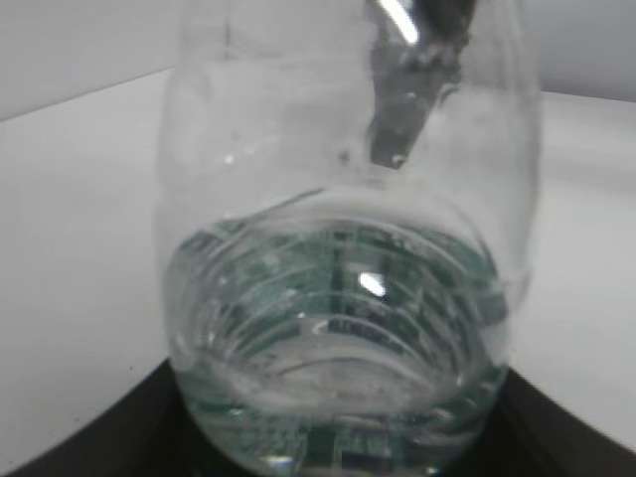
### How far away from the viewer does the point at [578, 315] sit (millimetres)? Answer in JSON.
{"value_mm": 229}

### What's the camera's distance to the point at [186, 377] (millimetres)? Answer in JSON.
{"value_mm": 95}

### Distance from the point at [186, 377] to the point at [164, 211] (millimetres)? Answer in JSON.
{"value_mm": 211}

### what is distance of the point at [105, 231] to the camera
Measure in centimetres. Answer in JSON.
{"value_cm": 27.1}

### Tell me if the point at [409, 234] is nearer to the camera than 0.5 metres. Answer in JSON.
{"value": true}

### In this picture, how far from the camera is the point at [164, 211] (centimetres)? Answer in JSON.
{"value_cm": 29.2}

